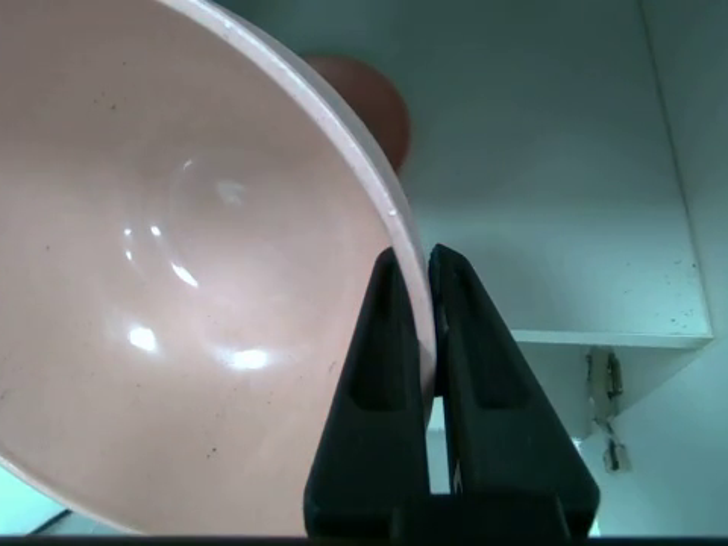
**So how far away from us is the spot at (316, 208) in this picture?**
roughly 142 millimetres

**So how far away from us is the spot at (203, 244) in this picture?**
roughly 162 millimetres

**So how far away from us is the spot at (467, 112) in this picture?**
roughly 310 millimetres

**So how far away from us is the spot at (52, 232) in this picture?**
roughly 155 millimetres

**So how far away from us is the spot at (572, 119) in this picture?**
roughly 292 millimetres

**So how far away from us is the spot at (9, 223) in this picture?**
roughly 149 millimetres

